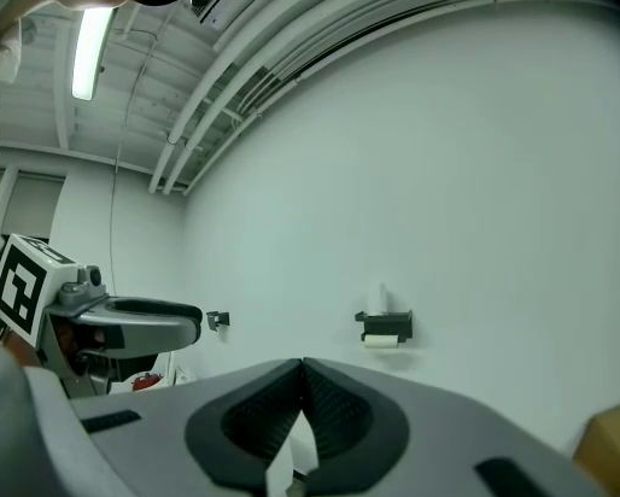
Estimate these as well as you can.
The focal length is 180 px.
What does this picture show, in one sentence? It shows a room with a plain pale wall and overhead pipes, seen from above a grey and black gripper, with a second gripper-like device and its marker cube on the left.
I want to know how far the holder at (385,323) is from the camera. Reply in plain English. Roughly 0.497 m from the viewpoint.
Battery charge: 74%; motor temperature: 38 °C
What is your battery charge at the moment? My battery charge is 74%.
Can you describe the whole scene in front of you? I'm facing a large, mostly bare pale wall, with two small dark fixtures mounted on it and white pipes running along the top. To the left are an exposed ceiling with a bright light, and another gripper-like device with a black-and-white marker cube attached. My own gripper is at the bottom, and the corner of something brown shows at the lower right.
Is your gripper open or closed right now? My gripper looks closed, with its fingers meeting in the middle.
